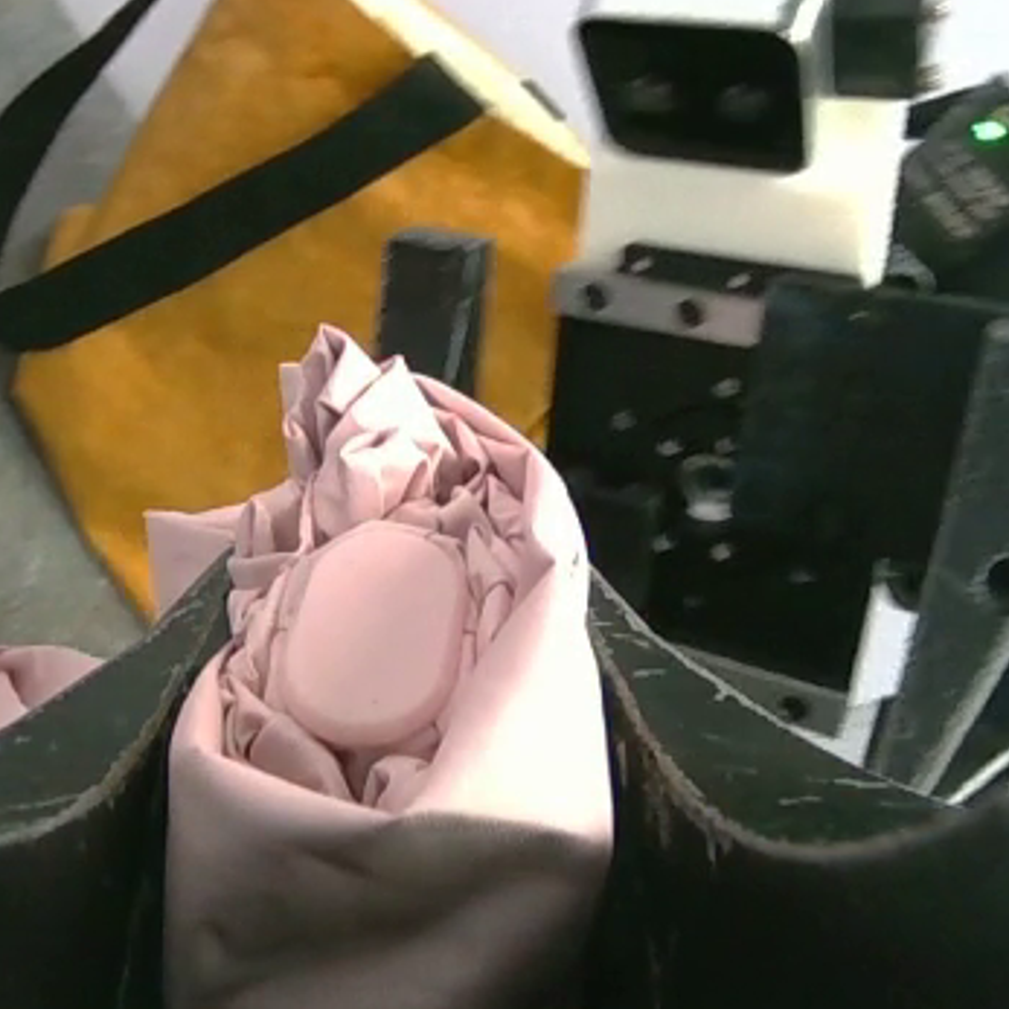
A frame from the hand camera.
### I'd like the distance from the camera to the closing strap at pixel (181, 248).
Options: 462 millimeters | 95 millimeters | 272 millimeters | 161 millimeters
462 millimeters

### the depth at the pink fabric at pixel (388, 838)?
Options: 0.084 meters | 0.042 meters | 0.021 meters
0.084 meters

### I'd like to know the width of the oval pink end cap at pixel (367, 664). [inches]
0.6 inches

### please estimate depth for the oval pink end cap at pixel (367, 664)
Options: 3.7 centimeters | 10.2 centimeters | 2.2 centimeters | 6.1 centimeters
10.2 centimeters

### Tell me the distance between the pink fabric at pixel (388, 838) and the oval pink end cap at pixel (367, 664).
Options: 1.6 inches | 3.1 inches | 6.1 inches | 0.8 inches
0.8 inches

